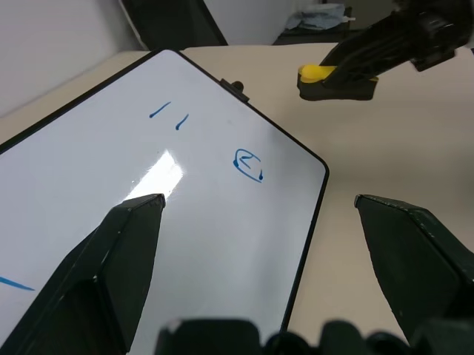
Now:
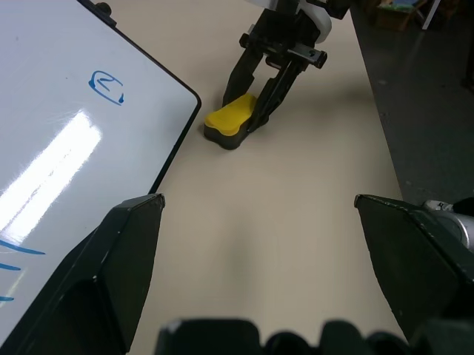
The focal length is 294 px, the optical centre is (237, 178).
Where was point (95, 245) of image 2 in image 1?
on the gripper
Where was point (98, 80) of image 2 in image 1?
[240, 159]
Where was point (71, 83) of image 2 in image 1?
[220, 165]
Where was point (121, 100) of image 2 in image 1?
[261, 177]
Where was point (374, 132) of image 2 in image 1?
out of view
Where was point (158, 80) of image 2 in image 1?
[288, 151]
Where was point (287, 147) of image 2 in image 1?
hidden
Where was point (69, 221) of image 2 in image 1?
[228, 310]
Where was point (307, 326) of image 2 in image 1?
out of view
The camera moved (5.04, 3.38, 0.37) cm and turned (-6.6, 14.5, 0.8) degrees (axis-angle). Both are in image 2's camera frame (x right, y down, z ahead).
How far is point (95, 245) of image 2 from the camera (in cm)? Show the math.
In image 1: it moves with the camera, so can't triangulate
Depth by eye ~ 6.5 cm
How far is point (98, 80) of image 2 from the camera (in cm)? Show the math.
In image 1: (240, 159)
Lens distortion: small
With the camera's turn undone = (240, 159) rotated by (6.6, -14.5, -0.8) degrees = (163, 124)
Parallax in x = 163 - 98 = 65 px
Pixels from centre = 163 - 237 = -74 px
Depth = (focal length * move right - pixels from centre * move ahead) / parallax = (294 * 5.04 - (-74) * 0.37) / 65 = (1481.76 - (-27.38)) / 65 = 1509.14 / 65 = 23.2 cm
